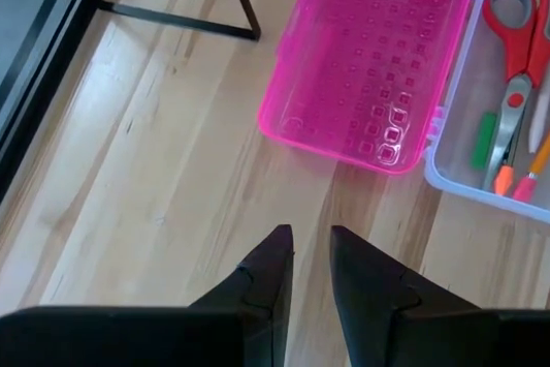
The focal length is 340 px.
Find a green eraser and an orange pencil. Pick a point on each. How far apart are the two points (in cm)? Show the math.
Green eraser: at (488, 119), depth ≈ 26.7 cm
Orange pencil: at (523, 194), depth ≈ 24.9 cm
Offset in the image plane ≈ 6.2 cm
Depth offset = 26.7 − 24.9 = 1.8 cm
Total distance = √(offset in the image plane² + depth offset²) = √(6.2² + 1.8²) = 6.5 cm
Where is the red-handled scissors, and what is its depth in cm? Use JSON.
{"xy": [532, 46], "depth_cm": 26.0}
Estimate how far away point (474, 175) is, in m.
0.266
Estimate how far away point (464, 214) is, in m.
0.262
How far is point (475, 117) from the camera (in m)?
0.274
